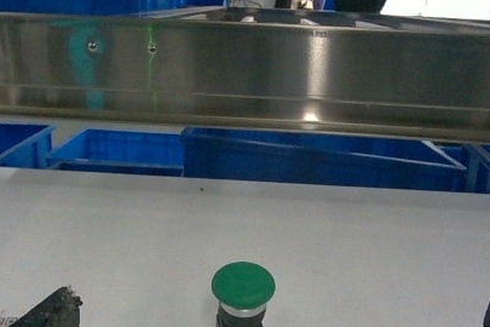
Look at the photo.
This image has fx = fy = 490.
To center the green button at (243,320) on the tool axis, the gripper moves 0.6cm left and 13.8cm down.
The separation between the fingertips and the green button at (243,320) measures 19.4cm.
